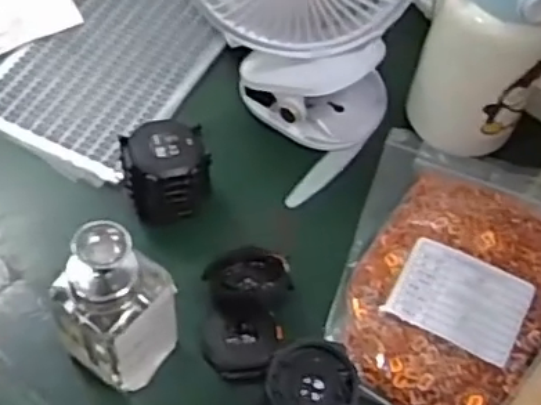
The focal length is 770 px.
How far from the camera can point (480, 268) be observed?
484 mm

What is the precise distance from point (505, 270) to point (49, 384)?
0.958 feet

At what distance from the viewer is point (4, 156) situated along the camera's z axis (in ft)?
1.794

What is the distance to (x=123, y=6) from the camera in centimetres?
62.0

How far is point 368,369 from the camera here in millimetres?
462

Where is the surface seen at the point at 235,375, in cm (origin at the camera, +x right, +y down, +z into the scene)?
(-2.1, 10.4, 46.1)

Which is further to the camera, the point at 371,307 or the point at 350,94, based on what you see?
the point at 350,94

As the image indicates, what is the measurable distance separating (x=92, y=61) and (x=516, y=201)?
0.331 m

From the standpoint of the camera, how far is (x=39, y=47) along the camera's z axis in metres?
0.595

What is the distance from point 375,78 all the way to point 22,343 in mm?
320

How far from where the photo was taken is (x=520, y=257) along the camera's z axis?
493mm

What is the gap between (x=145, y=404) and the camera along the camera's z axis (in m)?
0.451

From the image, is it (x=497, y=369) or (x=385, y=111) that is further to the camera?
(x=385, y=111)

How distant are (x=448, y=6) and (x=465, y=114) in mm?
76

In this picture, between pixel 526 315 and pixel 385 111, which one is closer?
pixel 526 315

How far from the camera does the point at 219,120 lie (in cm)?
57.1

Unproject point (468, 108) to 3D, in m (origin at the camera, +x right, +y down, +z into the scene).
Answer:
(0.135, -0.064, 0.525)

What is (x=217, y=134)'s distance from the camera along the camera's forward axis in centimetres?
56.4

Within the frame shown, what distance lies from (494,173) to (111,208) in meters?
0.274

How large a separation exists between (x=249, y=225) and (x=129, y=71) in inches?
6.33

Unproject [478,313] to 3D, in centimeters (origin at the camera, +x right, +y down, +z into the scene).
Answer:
(12.8, 6.8, 47.0)
